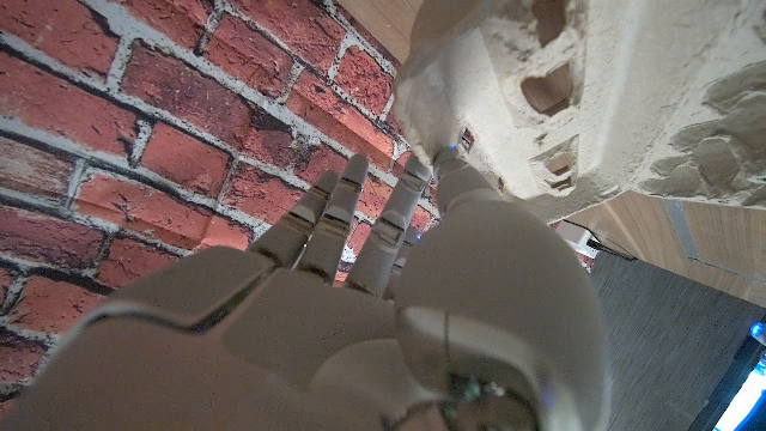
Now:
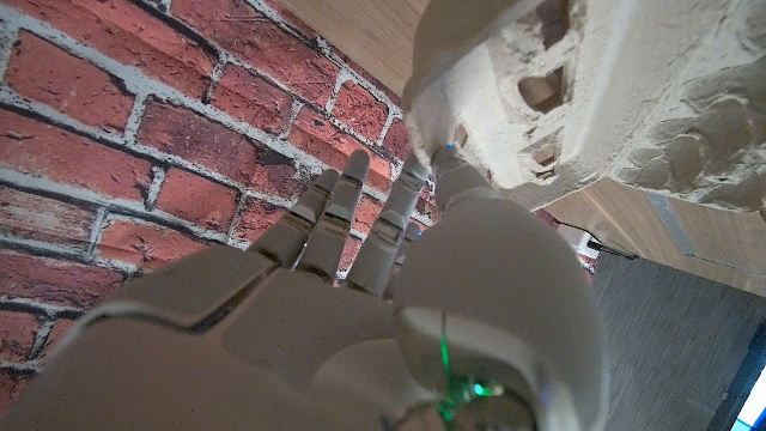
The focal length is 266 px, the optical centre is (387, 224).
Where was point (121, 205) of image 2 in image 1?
[102, 158]
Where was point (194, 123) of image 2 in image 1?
[185, 76]
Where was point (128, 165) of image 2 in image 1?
[110, 116]
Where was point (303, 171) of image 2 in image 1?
[300, 140]
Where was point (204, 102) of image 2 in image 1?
[196, 53]
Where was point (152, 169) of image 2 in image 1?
[137, 122]
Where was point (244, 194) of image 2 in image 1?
[236, 159]
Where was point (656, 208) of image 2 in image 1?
[667, 208]
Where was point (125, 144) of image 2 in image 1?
[107, 91]
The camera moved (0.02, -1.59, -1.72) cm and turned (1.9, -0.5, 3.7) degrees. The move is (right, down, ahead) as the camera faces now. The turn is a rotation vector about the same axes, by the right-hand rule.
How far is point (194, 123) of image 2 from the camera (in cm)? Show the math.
Same point in image 1: (185, 76)
Lens distortion: small, but non-square pixels can throw off triangulation
Depth by eye ≈ 32.9 cm
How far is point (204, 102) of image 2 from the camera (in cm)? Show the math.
Same point in image 1: (196, 53)
Lens distortion: small, but non-square pixels can throw off triangulation
Depth by eye ≈ 32.8 cm
